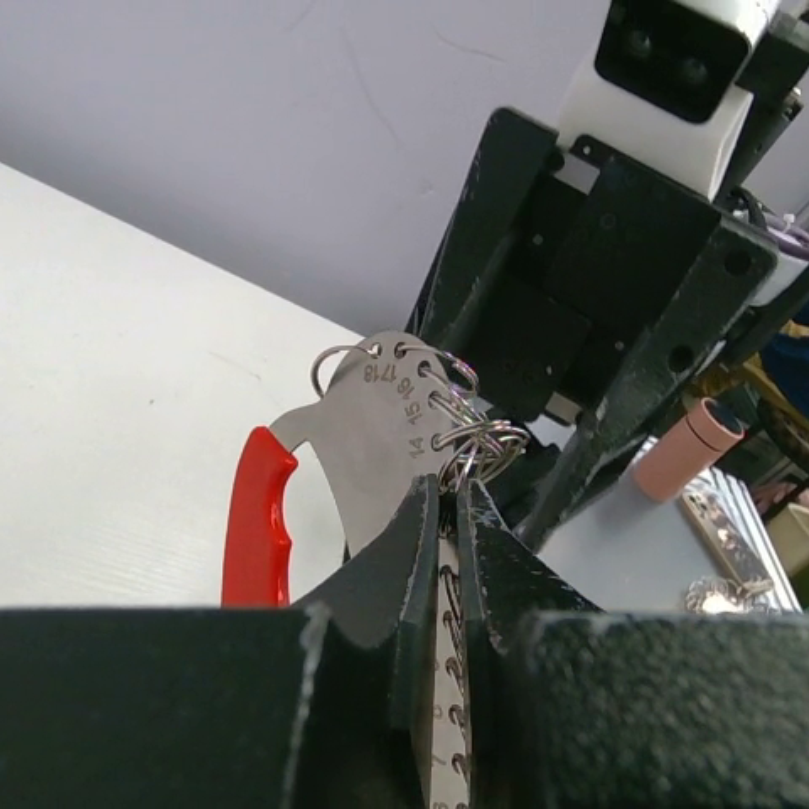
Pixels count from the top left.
After a horizontal flip of the picture, would the pink bottle near (708, 430) sit further to the right or left than the red grip? Answer: left
From the viewpoint of someone looking back toward the camera, is the pink bottle near (708, 430) left of the red grip? Answer: yes
Suppose someone stood far beyond both objects, looking straight back toward the camera. Which would be farther from them, the pink bottle near (708, 430) or the red grip? Answer: the red grip
Suppose a depth sensor read the red grip as exactly as far away as the pink bottle near (708, 430), and the reading for the pink bottle near (708, 430) was accurate. Was the reading for the red grip too low or too high? Answer: too high
